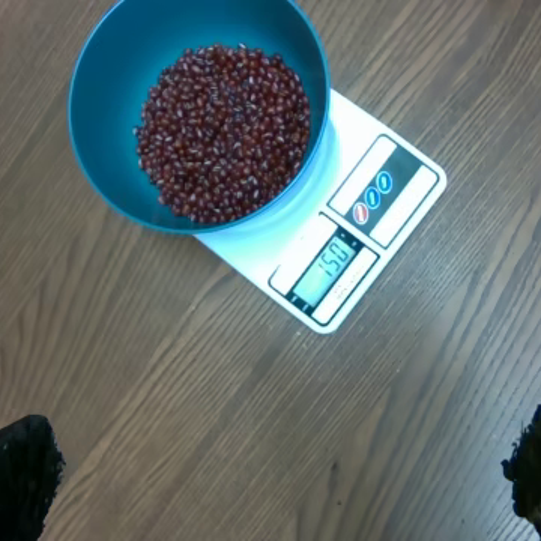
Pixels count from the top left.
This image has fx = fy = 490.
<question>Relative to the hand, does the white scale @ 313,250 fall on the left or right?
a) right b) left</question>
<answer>a</answer>
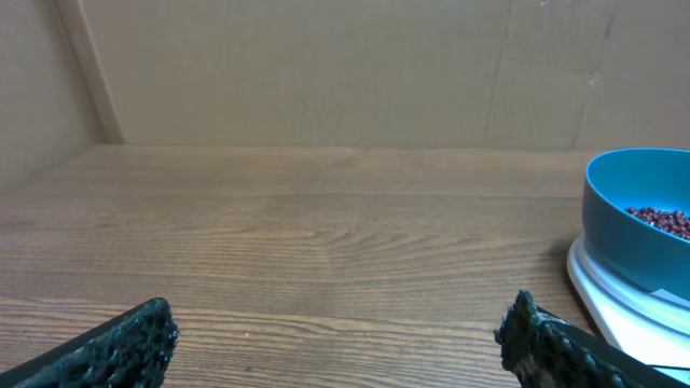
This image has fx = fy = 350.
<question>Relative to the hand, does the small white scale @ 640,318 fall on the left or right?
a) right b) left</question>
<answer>a</answer>
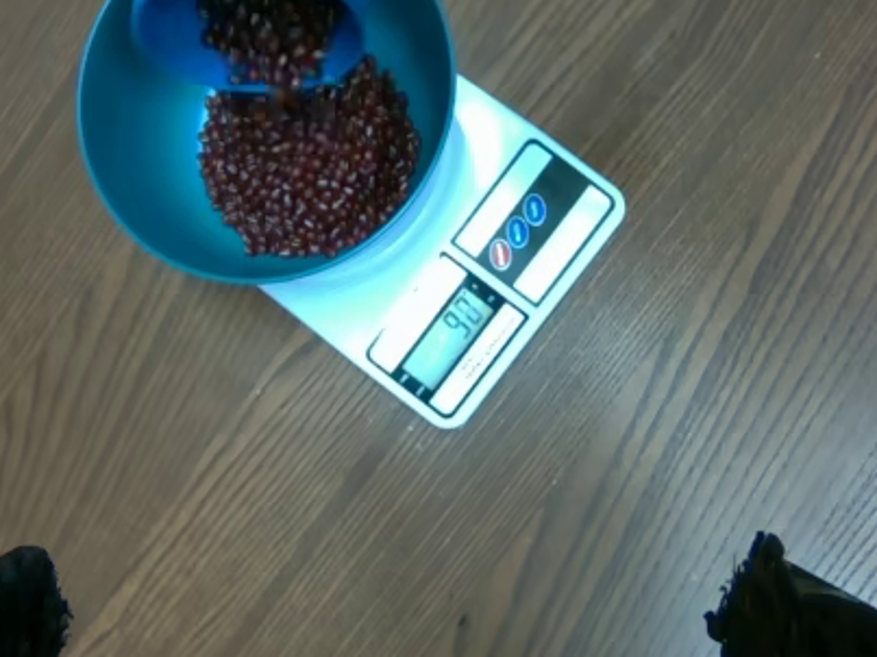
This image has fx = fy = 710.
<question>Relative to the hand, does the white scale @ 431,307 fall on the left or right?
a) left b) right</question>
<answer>b</answer>
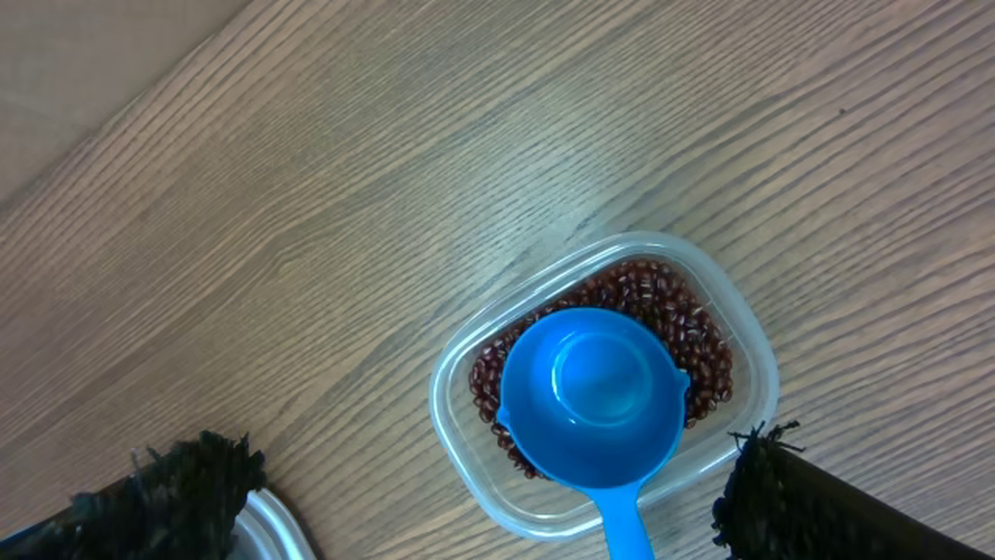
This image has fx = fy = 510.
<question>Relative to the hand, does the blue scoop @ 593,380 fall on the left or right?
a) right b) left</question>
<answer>a</answer>
